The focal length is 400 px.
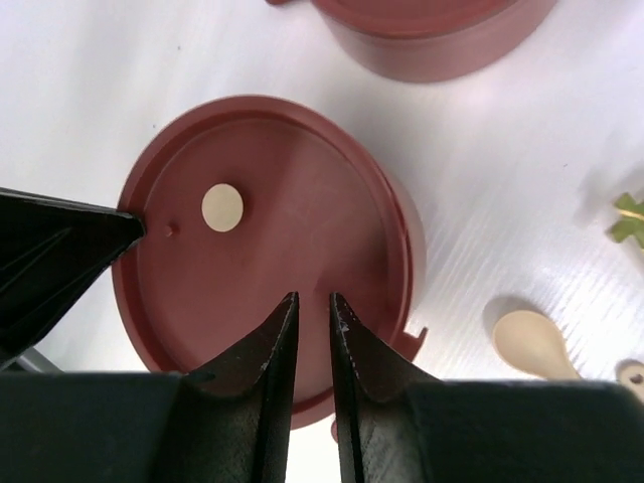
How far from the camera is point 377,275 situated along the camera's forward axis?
0.520 feet

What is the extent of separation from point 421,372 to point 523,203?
0.180 metres

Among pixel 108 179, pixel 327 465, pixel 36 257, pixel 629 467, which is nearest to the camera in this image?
pixel 629 467

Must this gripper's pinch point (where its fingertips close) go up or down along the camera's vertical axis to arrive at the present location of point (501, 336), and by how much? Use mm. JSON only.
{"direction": "down", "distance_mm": 32}

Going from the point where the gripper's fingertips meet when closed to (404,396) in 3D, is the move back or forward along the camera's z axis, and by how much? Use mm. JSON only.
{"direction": "back", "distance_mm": 110}

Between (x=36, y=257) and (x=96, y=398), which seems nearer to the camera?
(x=96, y=398)

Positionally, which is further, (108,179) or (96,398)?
(108,179)

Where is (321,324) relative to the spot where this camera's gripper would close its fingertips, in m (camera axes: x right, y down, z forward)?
(0.004, 0.014, 0.019)

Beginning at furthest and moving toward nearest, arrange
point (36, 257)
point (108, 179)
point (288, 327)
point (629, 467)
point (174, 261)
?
1. point (108, 179)
2. point (174, 261)
3. point (36, 257)
4. point (288, 327)
5. point (629, 467)

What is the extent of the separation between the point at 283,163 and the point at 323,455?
0.211 meters

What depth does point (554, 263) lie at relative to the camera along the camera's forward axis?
8.65 inches

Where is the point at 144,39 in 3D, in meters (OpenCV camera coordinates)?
(-0.139, -0.161, 0.306)

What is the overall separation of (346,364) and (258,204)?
0.346 ft

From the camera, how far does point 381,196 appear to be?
0.150 meters

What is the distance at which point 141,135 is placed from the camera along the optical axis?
0.311m

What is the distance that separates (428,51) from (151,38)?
0.743 ft

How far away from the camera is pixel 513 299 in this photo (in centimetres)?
22.8

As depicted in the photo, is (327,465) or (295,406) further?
(327,465)

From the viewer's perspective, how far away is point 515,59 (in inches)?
8.68

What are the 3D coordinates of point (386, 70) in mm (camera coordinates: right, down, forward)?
(39, -103, 233)

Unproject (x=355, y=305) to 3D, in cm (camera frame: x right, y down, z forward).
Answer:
(1.4, 2.5, 16.2)

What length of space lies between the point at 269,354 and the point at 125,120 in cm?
29.9

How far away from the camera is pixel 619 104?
0.674ft

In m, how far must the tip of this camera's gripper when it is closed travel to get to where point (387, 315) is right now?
0.031

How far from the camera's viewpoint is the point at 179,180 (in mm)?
190

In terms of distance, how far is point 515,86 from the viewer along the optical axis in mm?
221

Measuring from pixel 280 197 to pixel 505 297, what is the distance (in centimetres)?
14.7
